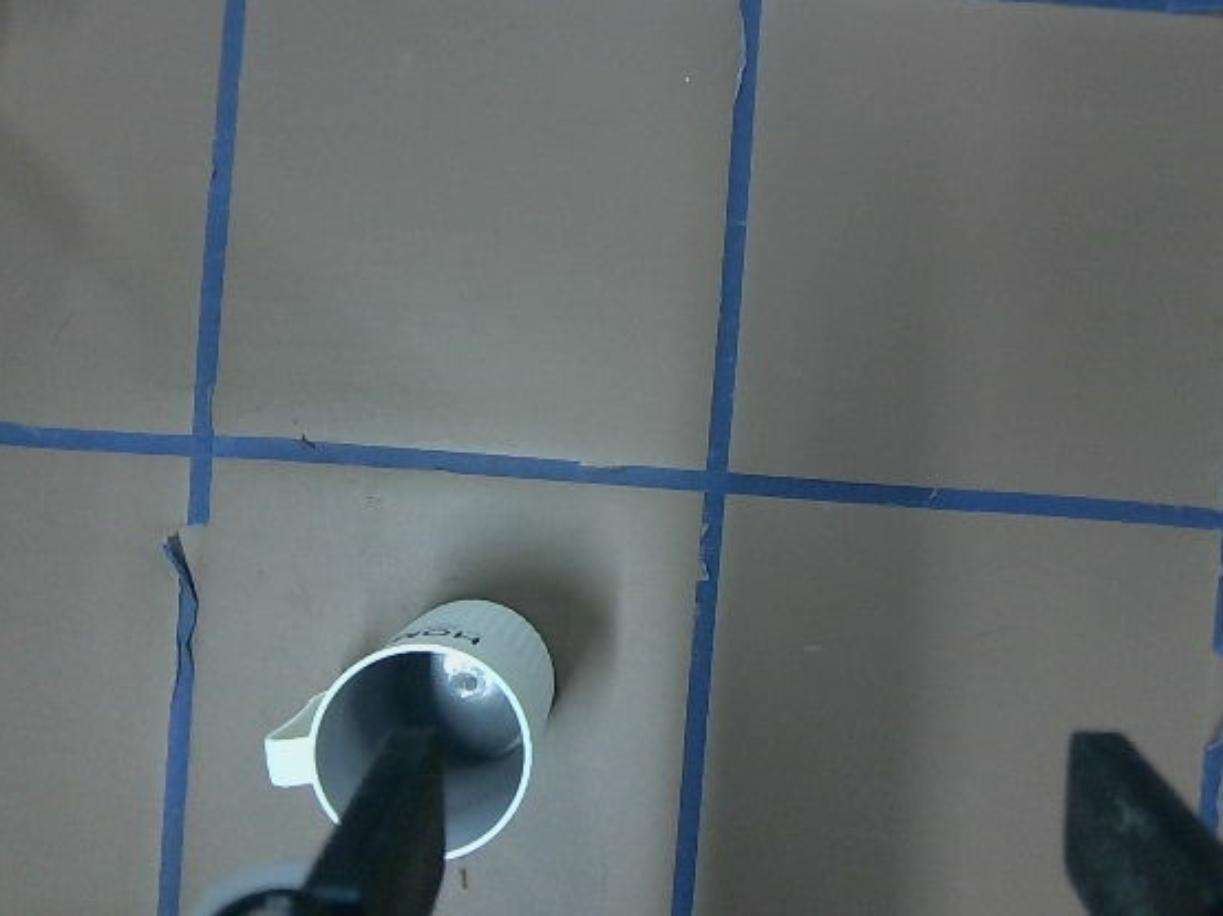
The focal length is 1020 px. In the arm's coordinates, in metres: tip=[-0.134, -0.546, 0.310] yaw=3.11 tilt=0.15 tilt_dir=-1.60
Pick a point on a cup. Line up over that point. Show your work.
Cup: at (469, 650)
Spot straight below the gripper: (702, 540)
Error right in the image ≈ -0.091 m
Error up in the image ≈ -0.031 m
Image right, in the arm's axes = (cos(yaw), sin(yaw)) = (cos(3.11), sin(3.11)) = (-1.000, 0.032)
Image up, in the arm's axes = (-sin(yaw), cos(yaw)) = (-0.032, -1.000)
Move = error right × image right + error up × image up = -0.091 × (-1.000, 0.032) + (-0.031) × (-0.032, -1.000) = (0.092, 0.028) m
New position = tip + move = (-0.134, -0.546) + (0.092, 0.028) = (-0.042, -0.518) m
Distance to move = √(0.092² + 0.028²) = 0.096 m
Lined up before moving (within 0.02 m)? 0.096 ≥ 0.02, so no
